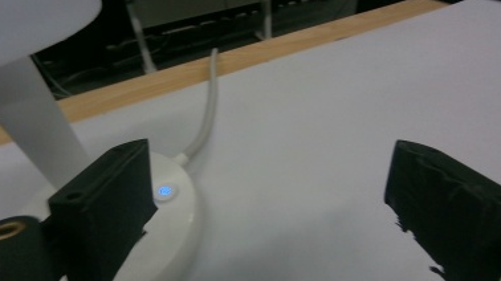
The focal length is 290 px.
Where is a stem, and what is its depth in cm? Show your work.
Pixel: (29, 125)
Endpoints: (9, 135), (52, 98)
Apparent size = √((52 - 9)² + (135 - 98)²) = 57 px
Real size ≈ 2.2 cm
Distance from the camera = focal length · real size / apparent size = 290 · 2.2 / 57 = 11.2 cm
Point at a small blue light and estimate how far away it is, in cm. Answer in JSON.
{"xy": [163, 190], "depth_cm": 18.7}
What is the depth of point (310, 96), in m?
0.304
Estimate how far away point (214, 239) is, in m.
0.193
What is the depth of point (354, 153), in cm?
24.0
